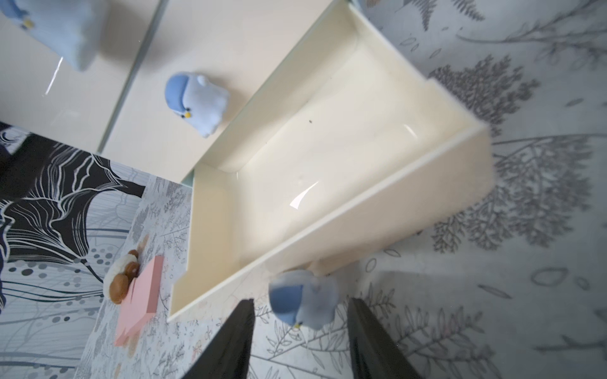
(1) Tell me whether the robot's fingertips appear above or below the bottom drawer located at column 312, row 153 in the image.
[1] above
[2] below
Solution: 2
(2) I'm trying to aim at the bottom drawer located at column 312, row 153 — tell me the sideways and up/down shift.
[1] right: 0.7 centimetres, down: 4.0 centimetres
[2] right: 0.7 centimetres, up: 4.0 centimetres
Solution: 2
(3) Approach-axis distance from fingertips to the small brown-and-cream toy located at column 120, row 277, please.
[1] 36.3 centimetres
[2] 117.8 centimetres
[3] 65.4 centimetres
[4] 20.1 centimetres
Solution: 4
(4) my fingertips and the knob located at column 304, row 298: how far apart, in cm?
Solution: 1.1 centimetres
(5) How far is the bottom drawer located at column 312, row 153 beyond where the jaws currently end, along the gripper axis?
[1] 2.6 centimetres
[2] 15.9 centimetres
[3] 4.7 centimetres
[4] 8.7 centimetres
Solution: 4
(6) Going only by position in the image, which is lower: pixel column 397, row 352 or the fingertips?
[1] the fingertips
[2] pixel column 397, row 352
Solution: 2
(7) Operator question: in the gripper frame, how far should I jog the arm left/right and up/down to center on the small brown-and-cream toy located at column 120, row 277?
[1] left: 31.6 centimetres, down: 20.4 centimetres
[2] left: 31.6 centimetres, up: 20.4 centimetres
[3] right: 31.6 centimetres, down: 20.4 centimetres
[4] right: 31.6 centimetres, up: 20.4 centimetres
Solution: 1
